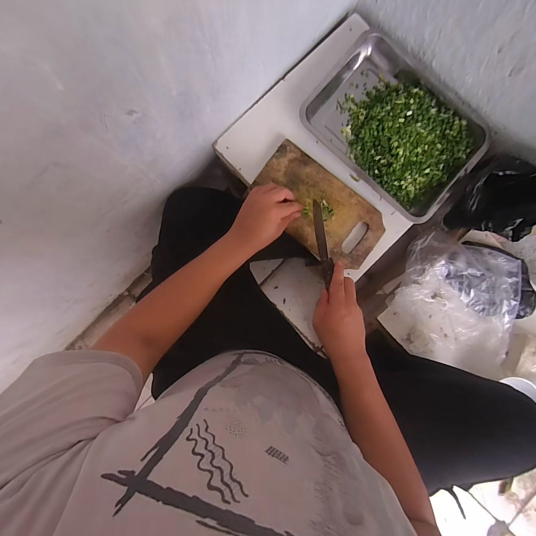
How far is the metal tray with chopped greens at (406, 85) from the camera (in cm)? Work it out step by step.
Endpoints: (330, 72), (457, 180)
Real span ~ 34.6 cm
Apparent span = sqrt((457 - 330)**2 + (180 - 72)**2) = 167 px
Focal length ~ 280 px
Distance = focal length * real span / apparent span = 280 * 34.6 / 167 = 58.0 cm
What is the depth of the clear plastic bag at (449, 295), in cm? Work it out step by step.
Endpoints: (377, 317), (505, 359)
Real span ~ 32.1 cm
Apparent span = sqrt((505 - 377)**2 + (359 - 317)**2) = 135 px
Distance = focal length * real span / apparent span = 280 * 32.1 / 135 = 66.6 cm
